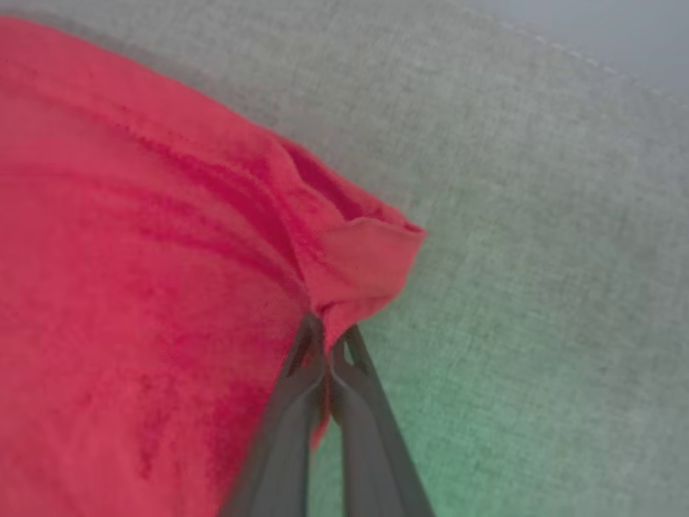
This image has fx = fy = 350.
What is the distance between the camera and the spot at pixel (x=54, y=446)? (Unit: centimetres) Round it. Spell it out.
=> ten centimetres
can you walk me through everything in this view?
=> a gripper with two grey fingers is pinching the edge of a red piece of cloth, bunching it up into a fold. the cloth covers much of the left side, and under it is a greyish woven-looking surface with a green tint towards the bottom. a paler, smoother area shows in the top right corner.
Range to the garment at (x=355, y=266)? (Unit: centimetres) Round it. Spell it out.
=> ten centimetres
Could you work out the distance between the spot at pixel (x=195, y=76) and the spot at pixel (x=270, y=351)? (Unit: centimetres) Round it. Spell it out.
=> nine centimetres
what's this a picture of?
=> it's a close-up of a gripper pinching a fold of red cloth over a grey-green textured surface.
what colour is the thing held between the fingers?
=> it's red, with a slightly pinkish look.
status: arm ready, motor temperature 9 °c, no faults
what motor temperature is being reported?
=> 9 °c
